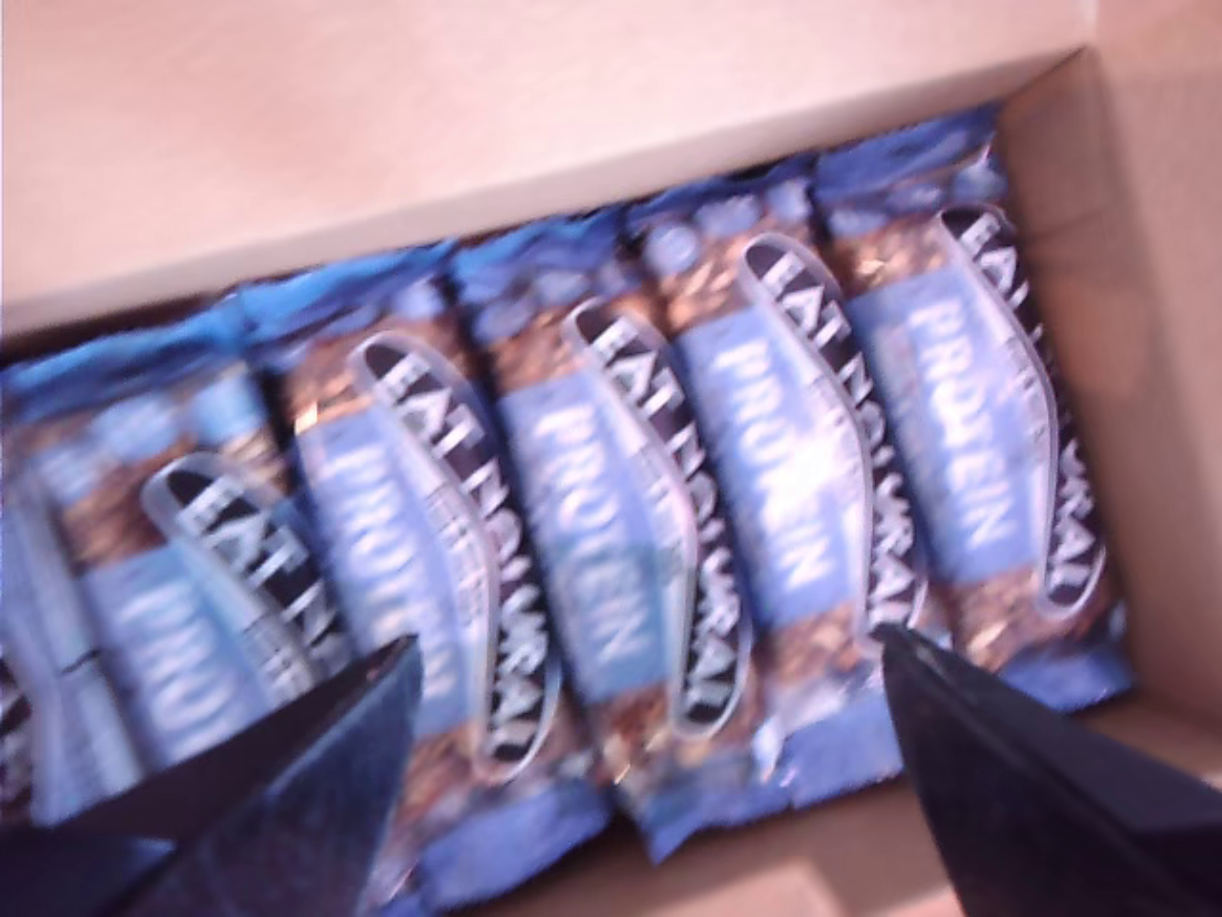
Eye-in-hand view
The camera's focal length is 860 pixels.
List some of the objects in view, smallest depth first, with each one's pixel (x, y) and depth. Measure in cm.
- cardboard box: [155, 153], 12.9 cm
- blue protein bar: [178, 597], 15.8 cm
- blue protein bar: [398, 436], 17.3 cm
- blue protein bar: [638, 549], 18.0 cm
- blue protein bar: [802, 449], 18.5 cm
- blue protein bar: [944, 312], 18.6 cm

